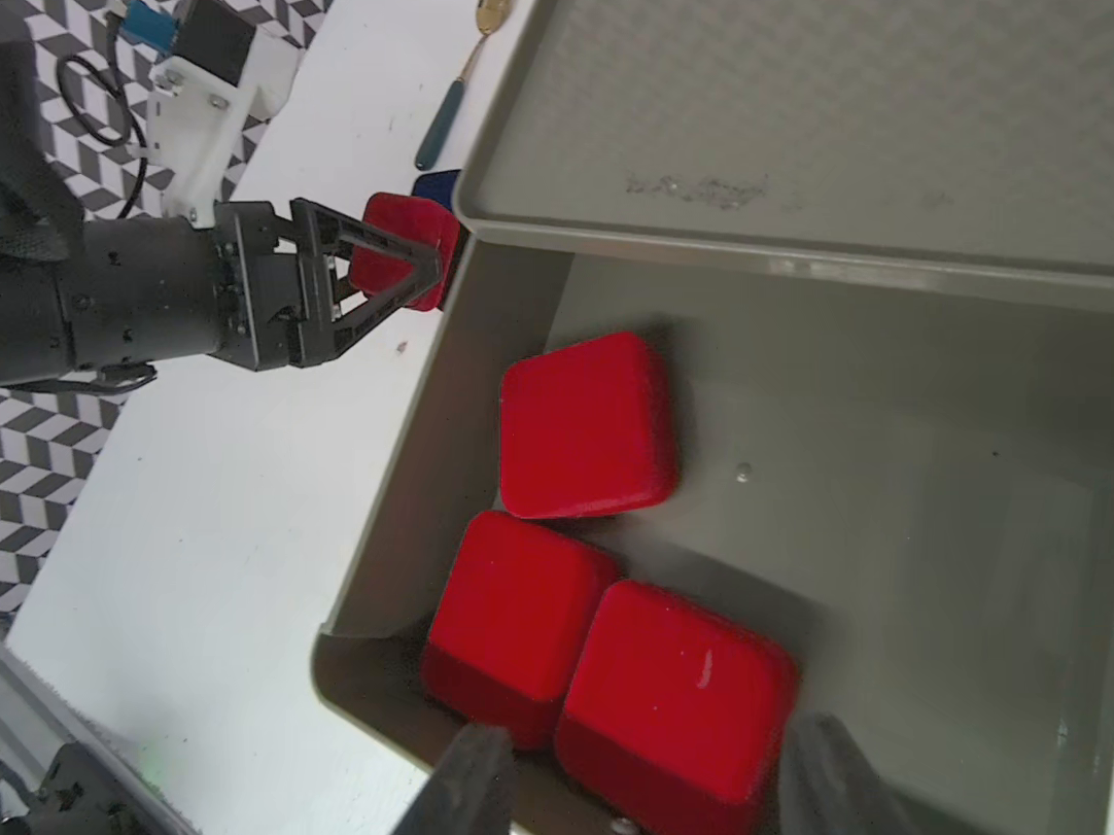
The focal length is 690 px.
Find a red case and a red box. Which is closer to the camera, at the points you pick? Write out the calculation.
Red case: at (588, 414), depth ~ 22.4 cm
Red box: at (685, 689), depth ~ 18.7 cm
Depths: 18.7 < 22.4
Closer: red box
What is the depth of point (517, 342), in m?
0.25
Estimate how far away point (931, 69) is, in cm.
17.3
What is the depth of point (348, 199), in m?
0.61
